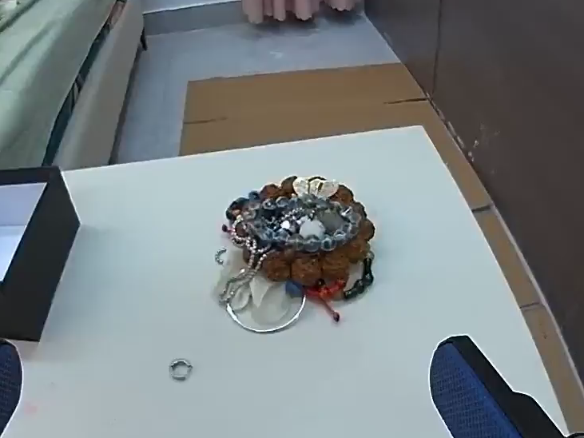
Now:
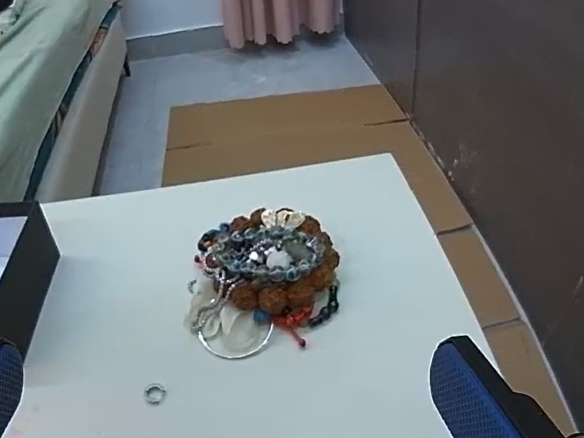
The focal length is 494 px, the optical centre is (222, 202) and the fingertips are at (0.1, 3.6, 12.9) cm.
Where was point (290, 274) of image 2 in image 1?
[325, 243]
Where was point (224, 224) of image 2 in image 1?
[254, 193]
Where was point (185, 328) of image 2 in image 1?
[213, 300]
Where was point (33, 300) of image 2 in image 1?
[51, 271]
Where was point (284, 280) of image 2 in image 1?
[319, 250]
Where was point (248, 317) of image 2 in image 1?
[280, 289]
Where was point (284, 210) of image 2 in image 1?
[316, 179]
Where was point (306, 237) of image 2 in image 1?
[340, 207]
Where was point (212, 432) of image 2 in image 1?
[239, 410]
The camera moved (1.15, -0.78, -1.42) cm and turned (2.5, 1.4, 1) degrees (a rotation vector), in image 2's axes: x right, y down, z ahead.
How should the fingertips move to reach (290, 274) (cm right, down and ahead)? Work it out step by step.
Same point in image 1: (325, 243)
Lens distortion: small
Corrected for the turn = (325, 243) rotated by (-2.5, -1.4, -1) degrees = (314, 263)
Disparity in x = 314 − 290 = 24 px
Pixels from centre = 314 − 222 = 92 px
Depth = (focal length × move right − pixels from centre × move ahead) ÷ disparity = (494 × 1.15 − 92 × (-1.42)) ÷ 24 = (568.1 − (-130.64)) ÷ 24 = 698.74 ÷ 24 = 29.1 cm
Right of the camera = (x − centre x) × depth ÷ focal length = (290 − 222) × 29.1 ÷ 494 = 4.0 cm
Down from the camera = (y − centre y) × depth ÷ focal length = (274 − 202) × 29.1 ÷ 494 = 4.2 cm
Offset = (right, down, depth) − fingertips = (4.0, 4.2, 29.1) − (0.1, 3.6, 12.9) = (3.9, 0.6, 16.2) cm
Would the fingertips close on that exact spot? no
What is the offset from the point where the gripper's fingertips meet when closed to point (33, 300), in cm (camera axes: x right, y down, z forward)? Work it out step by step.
Same point in image 1: (51, 271)
Lens distortion: too large to triangulate
Estimated depth ≈ 33.8 cm
Right of the camera ≈ -13.9 cm
Down from the camera ≈ 7.2 cm
Offset = (right, down, depth) − fingertips = (-13.9, 7.2, 33.8) − (0.1, 3.6, 12.9) = (-14.0, 3.6, 20.9) cm
Would the fingertips close on that exact spot? no
